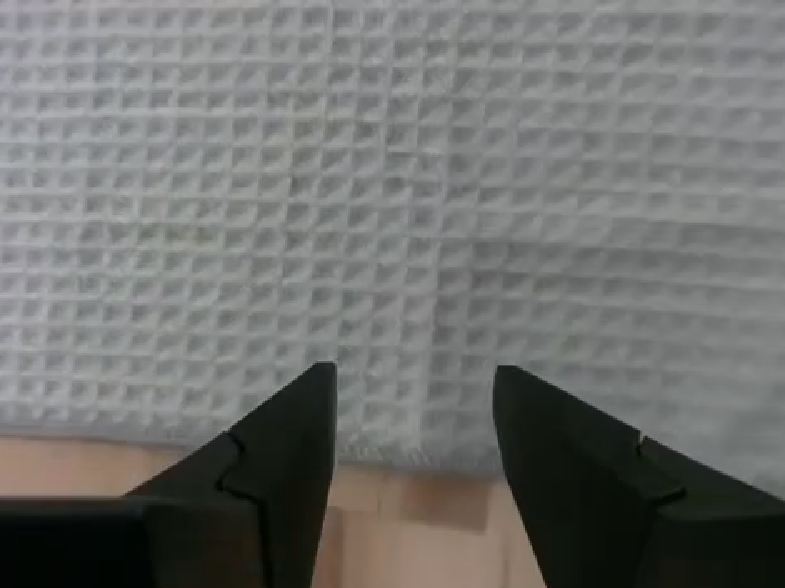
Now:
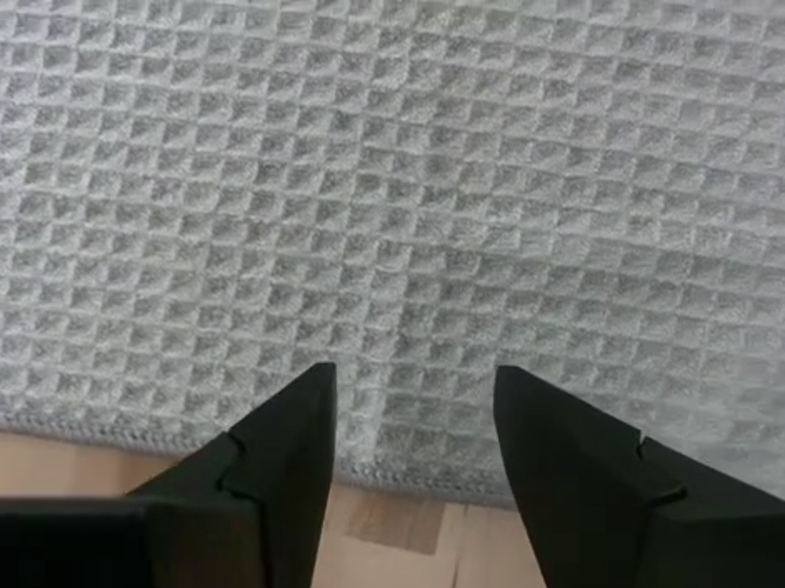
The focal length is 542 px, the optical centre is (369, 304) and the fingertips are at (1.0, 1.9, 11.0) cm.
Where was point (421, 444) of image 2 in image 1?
[464, 427]
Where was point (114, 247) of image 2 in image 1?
[166, 265]
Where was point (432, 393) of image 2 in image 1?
[471, 378]
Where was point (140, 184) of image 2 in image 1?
[185, 205]
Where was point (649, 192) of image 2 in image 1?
[665, 168]
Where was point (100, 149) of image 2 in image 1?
[148, 177]
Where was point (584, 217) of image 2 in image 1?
[603, 198]
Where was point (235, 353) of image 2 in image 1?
[283, 355]
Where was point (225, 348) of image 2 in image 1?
[274, 351]
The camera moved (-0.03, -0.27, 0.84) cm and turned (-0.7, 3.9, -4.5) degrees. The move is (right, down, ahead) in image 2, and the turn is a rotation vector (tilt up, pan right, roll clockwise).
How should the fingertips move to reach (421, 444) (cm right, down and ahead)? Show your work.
Same point in image 1: (464, 427)
Lens distortion: small
With the camera's turn undone = (464, 427) rotated by (0.7, -3.9, 4.5) degrees = (417, 425)
Parallax in y = 425 - 444 = -19 px
Pixels from centre = 425 - 304 = 121 px
Depth = (focal length · move down - pixels from centre · move ahead) / parallax = (542 · (-0.27) - 121 · 0.84) / (-19) = (-146.34 - 101.64) / (-19) = -247.98 / (-19) = 13.1 cm
Right of the camera = (x - centre x) · depth / focal length = (421 - 369) · 13.1 / 542 = 1.3 cm
Down from the camera = (y - centre y) · depth / focal length = (444 - 304) · 13.1 / 542 = 3.4 cm
From the fingertips = (right, down, depth) - fingertips = (1.3, 3.4, 13.1) - (1.0, 1.9, 11.0) = (0.3, 1.5, 2.1) cm
Would closing now pinch that exact spot? no
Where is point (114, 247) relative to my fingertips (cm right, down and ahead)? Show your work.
Same point in image 1: (166, 265)
Lens distortion: small, but the parallax is too slight for a reliable depth
Estimated depth ≈ 13.2 cm
Right of the camera = (x - centre x) · depth / focal length = (114 - 369) · 13.2 / 542 = -6.2 cm
Down from the camera = (y - centre y) · depth / focal length = (247 - 304) · 13.2 / 542 = -1.4 cm
From the fingertips = (right, down, depth) - fingertips = (-6.2, -1.4, 13.2) - (1.0, 1.9, 11.0) = (-7.2, -3.3, 2.2) cm
Would closing now pinch that exact spot? no
